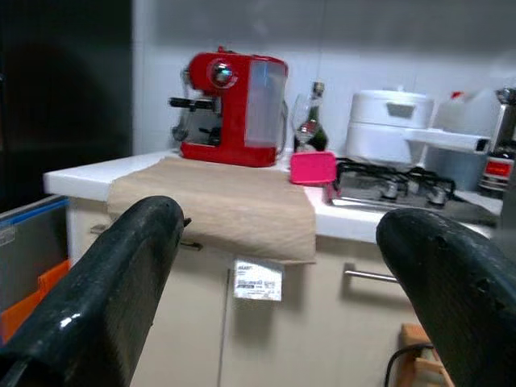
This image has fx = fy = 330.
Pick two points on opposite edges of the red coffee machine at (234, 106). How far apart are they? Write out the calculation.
Real size ≈ 30.7 cm
Edge pixels: (170, 98), (281, 113)
Apparent size = √((281 − 170)² + (113 − 98)²) = 112 px
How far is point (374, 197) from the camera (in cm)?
52.6
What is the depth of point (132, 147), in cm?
99.0
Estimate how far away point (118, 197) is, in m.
0.500
